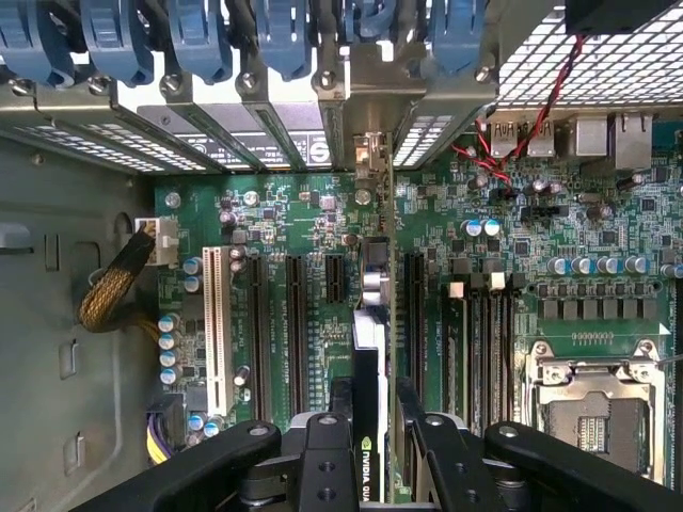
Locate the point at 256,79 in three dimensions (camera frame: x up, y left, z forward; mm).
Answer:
(47, 22, 108)

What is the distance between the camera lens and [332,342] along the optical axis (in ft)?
0.725

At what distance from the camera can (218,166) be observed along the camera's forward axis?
7.89 inches

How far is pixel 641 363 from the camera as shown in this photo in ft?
0.708

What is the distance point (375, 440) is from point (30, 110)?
14.0 centimetres

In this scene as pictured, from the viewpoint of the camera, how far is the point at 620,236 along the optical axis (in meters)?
0.217

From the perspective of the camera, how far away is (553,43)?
0.121 m

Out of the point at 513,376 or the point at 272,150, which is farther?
the point at 513,376

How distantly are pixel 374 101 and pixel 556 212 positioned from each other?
133mm

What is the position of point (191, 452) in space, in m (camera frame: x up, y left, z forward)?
(-0.044, 0.034, 0.095)

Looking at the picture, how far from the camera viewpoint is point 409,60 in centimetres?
10.7

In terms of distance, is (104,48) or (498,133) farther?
(498,133)

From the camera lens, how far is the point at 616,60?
0.438ft

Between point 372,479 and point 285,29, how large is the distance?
13.7cm

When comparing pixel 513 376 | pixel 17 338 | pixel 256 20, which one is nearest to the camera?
pixel 256 20

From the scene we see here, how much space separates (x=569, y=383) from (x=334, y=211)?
0.494 ft

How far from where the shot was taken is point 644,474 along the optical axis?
0.221 meters

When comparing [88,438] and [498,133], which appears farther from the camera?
[498,133]

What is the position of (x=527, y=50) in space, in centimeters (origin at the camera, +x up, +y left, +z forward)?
(6.3, -5.6, 12.6)

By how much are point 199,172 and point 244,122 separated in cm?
8.9

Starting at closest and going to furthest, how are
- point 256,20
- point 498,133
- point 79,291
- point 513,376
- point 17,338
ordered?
point 256,20
point 17,338
point 79,291
point 498,133
point 513,376

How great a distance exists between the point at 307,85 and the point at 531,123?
5.15 inches

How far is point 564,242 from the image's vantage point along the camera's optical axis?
0.217 meters
